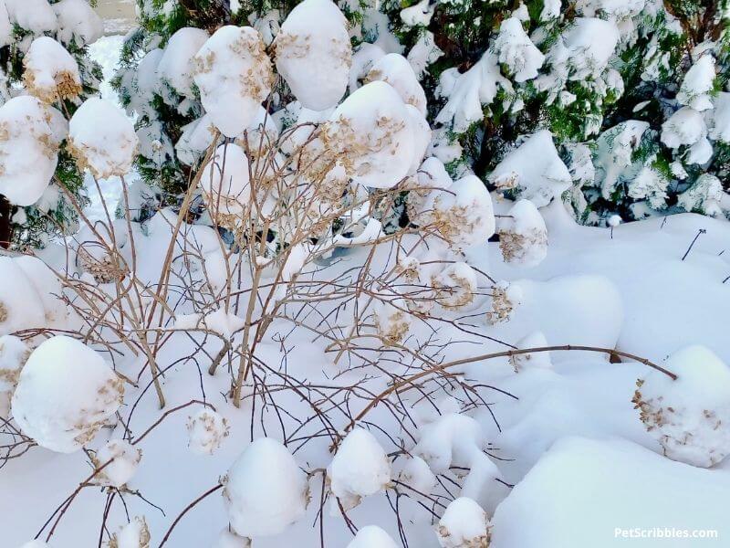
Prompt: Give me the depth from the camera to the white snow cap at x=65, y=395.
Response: About 108 cm.

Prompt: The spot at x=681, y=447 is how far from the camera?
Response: About 131 cm.

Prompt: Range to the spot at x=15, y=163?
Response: About 123 cm.

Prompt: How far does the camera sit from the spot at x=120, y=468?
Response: About 122 cm.

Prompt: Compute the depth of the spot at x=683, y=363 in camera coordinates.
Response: About 131 cm.

